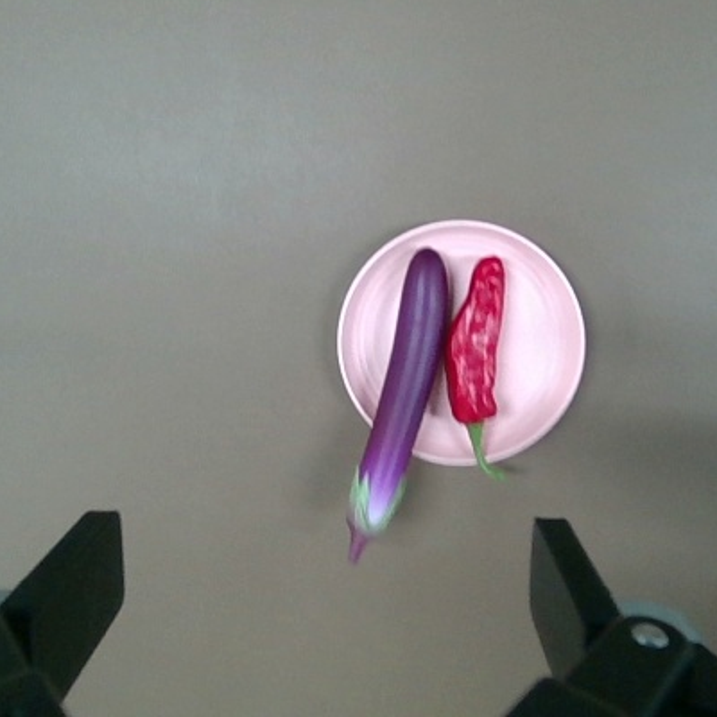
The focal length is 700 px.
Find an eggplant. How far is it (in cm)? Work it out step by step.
Position in the image: (423, 312)
Endpoints: (366, 543), (439, 256)
Span in the image = √((439 − 366)² + (543 − 256)²) = 296 px
True span ≈ 22.7 cm
Depth = focal length × true span / span in the image = 700 × 22.7 / 296 = 53.7 cm
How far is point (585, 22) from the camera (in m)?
0.554
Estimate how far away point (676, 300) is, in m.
0.565
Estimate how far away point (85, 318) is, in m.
0.616
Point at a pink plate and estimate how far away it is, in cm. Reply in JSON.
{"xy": [542, 330], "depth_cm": 56.9}
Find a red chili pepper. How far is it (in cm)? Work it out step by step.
Position in the image: (475, 332)
Endpoints: (473, 450), (475, 265)
Span in the image = √((475 − 473)² + (450 − 265)²) = 185 px
True span ≈ 14.9 cm
Depth = focal length × true span / span in the image = 700 × 14.9 / 185 = 56.4 cm
